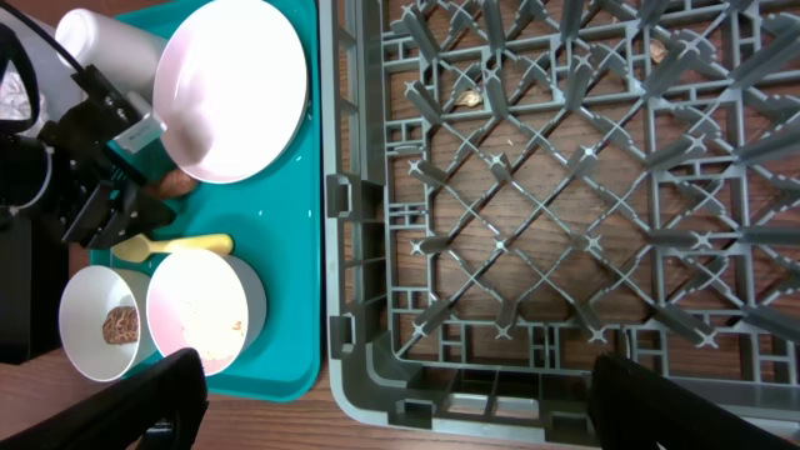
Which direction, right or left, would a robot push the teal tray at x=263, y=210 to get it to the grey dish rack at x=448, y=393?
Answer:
right
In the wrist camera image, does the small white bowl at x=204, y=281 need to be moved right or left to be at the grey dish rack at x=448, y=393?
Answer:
right
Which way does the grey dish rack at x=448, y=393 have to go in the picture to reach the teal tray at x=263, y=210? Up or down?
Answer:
up
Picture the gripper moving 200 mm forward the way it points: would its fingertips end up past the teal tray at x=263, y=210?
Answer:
nope
